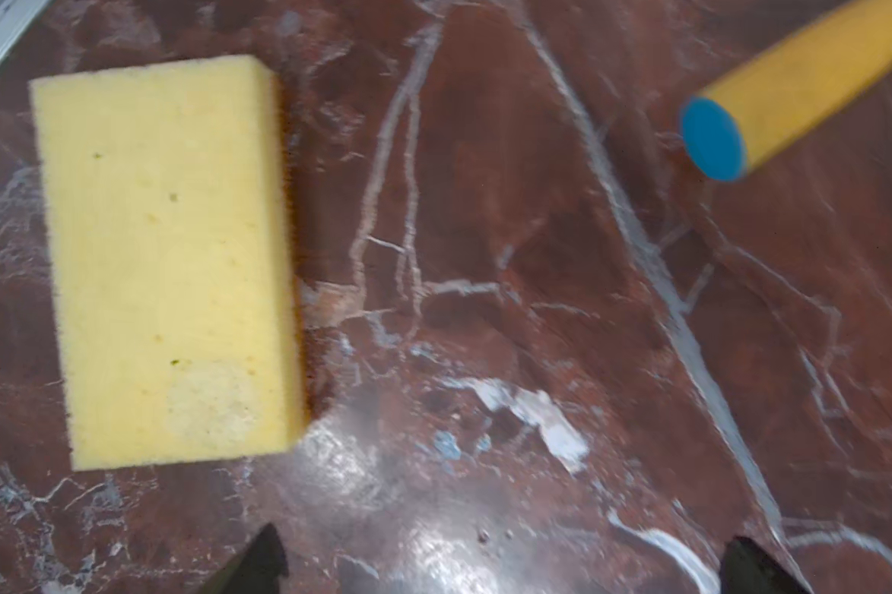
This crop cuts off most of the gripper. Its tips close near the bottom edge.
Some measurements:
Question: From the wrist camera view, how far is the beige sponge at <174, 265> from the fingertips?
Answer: It's 0.13 m.

